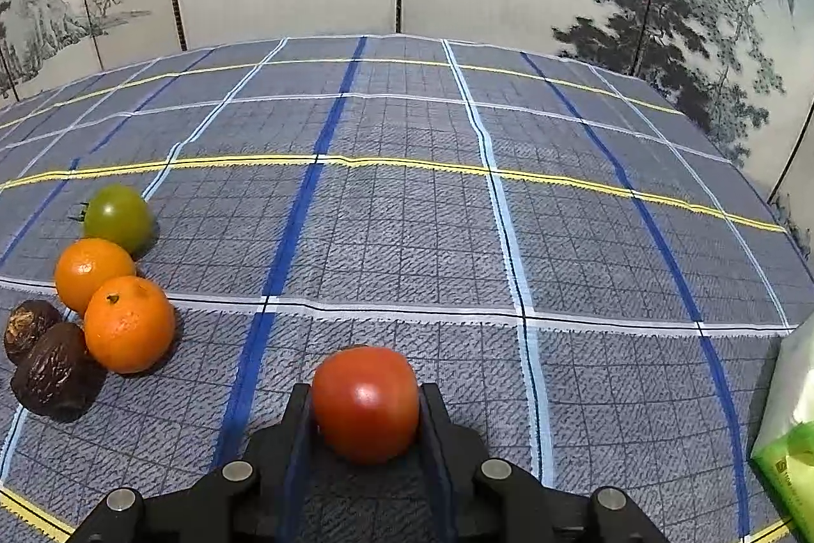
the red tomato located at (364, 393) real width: 3 centimetres
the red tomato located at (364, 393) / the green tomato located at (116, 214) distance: 14 centimetres
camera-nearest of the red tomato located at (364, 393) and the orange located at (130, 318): the red tomato
